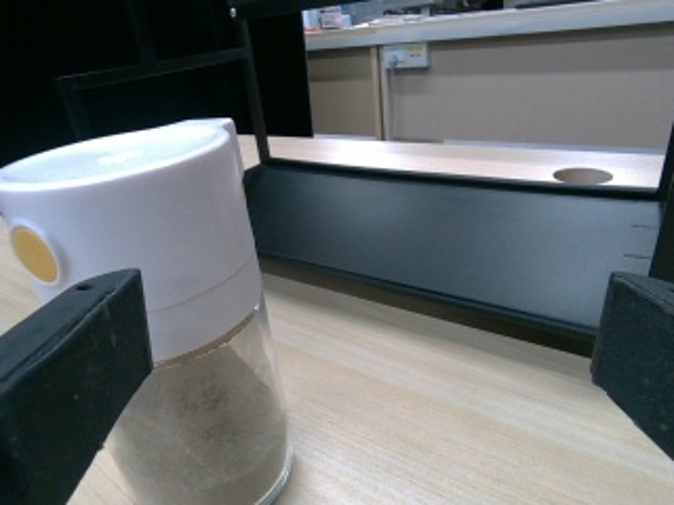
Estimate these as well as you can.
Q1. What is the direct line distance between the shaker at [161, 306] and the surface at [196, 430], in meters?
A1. 0.039 m

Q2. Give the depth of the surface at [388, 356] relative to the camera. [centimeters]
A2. 22.7 cm

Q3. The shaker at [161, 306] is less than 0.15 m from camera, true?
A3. Yes

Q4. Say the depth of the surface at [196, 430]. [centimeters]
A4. 11.2 cm

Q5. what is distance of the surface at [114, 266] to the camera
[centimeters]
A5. 8.1 cm

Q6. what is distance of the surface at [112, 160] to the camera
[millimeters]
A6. 89 mm

